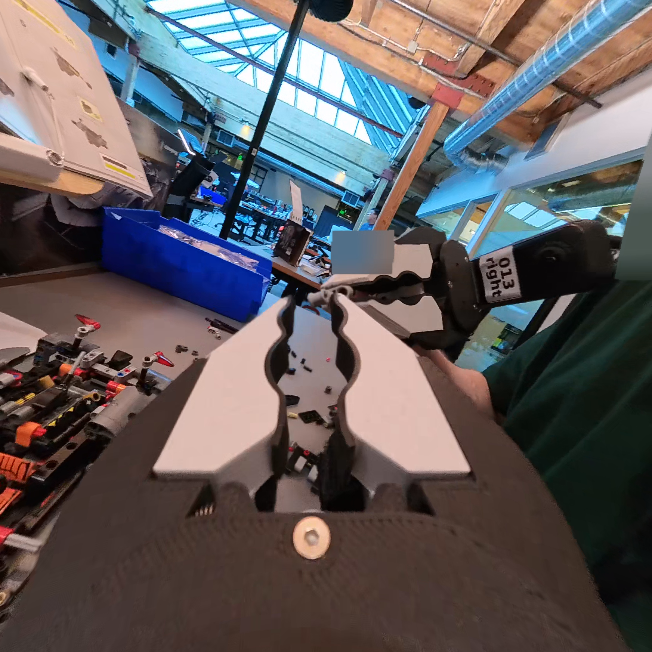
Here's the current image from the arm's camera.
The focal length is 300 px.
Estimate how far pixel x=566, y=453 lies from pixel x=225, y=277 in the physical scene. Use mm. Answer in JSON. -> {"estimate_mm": 507}
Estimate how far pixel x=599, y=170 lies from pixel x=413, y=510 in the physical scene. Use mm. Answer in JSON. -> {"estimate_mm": 4107}
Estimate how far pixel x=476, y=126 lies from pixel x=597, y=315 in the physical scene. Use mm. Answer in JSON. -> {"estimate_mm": 3979}
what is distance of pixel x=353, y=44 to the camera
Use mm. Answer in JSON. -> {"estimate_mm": 3648}
